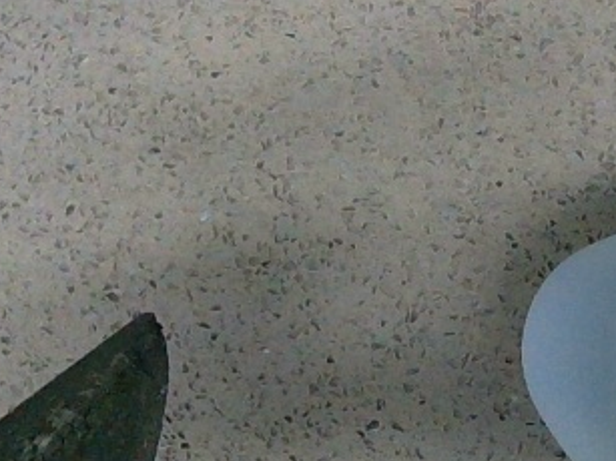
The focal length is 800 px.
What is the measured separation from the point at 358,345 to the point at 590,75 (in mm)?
101

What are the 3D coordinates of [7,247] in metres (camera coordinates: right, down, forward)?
(-0.084, 0.005, 0.239)

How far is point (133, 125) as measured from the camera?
0.240 metres

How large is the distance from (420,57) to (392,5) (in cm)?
1.9

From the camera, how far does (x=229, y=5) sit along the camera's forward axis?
0.797 ft

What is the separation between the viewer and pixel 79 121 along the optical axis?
24.3 centimetres

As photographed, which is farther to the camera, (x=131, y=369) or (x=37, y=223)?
(x=37, y=223)

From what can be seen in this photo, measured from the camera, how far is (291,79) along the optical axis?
0.235 metres

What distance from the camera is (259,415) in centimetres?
21.8

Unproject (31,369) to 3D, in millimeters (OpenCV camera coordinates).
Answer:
(-74, 38, 231)

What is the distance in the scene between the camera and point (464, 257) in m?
0.216

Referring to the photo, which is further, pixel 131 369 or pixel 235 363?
pixel 235 363

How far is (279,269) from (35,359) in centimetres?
7.1

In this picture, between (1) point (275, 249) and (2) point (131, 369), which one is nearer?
(2) point (131, 369)

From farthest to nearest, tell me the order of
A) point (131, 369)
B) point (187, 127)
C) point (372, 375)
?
1. point (187, 127)
2. point (372, 375)
3. point (131, 369)

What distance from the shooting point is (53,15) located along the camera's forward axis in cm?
25.2

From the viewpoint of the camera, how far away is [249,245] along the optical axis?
0.227 m

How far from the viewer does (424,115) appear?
226mm

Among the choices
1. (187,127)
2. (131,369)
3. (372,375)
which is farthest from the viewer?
(187,127)

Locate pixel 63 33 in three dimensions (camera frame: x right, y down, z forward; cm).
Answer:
(-7.3, -6.0, 25.0)

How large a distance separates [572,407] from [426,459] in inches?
2.80

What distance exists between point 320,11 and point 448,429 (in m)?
0.126
